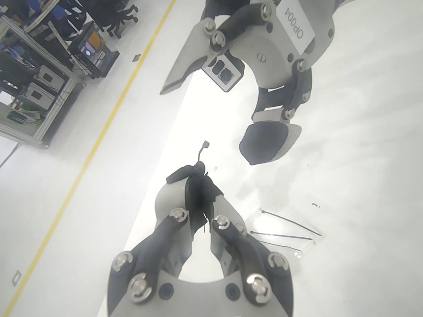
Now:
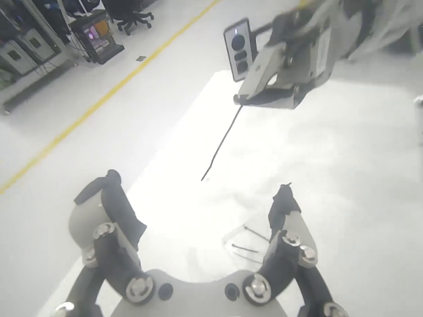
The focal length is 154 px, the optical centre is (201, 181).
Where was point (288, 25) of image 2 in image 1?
moved
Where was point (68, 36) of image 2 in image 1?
[70, 60]
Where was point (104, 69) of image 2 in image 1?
[108, 80]
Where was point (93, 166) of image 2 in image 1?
[121, 175]
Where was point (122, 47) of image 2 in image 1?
[117, 53]
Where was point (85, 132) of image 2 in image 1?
[107, 146]
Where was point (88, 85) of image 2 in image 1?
[99, 101]
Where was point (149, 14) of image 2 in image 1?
[133, 7]
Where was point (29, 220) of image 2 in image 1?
[87, 231]
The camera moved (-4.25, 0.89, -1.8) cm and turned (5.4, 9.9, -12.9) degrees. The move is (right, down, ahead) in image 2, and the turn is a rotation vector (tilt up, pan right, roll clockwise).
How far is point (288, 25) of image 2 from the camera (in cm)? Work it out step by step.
Same point in image 1: it moved, so can't triangulate
Depth ≈ 13.4 cm
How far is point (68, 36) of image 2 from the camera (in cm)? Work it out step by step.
Same point in image 1: (70, 60)
Lens distortion: small
With the camera's turn undone = (70, 60) rotated by (-5.4, -9.9, 12.9) degrees = (64, 35)
Parallax in x = 64 - 68 = -4 px, too small to triangulate
Depth ≈ 227.2 cm
